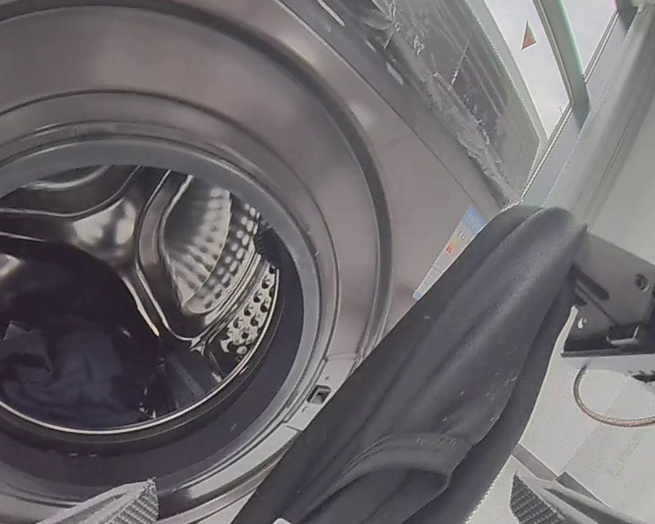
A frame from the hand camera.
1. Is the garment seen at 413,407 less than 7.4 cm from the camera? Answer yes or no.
no
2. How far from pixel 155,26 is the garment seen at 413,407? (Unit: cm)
roughly 21.9 cm
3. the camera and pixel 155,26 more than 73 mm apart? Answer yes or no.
yes
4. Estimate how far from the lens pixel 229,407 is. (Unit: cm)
roughly 37.0 cm
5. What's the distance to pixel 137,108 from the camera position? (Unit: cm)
roughly 18.6 cm
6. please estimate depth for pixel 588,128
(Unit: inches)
roughly 68.1 in
